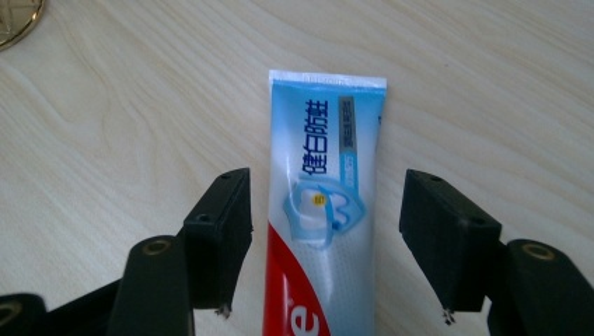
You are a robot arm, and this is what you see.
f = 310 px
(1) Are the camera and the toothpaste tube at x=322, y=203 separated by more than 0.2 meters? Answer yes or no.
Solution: no
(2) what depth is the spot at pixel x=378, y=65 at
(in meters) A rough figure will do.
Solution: Around 0.16 meters.
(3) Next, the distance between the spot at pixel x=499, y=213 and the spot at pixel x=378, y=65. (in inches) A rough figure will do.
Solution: 4 inches or so.
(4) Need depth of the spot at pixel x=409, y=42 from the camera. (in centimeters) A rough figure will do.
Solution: Maybe 17 centimeters.
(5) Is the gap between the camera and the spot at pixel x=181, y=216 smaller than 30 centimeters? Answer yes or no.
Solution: yes
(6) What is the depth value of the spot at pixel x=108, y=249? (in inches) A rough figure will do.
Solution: Approximately 6 inches.
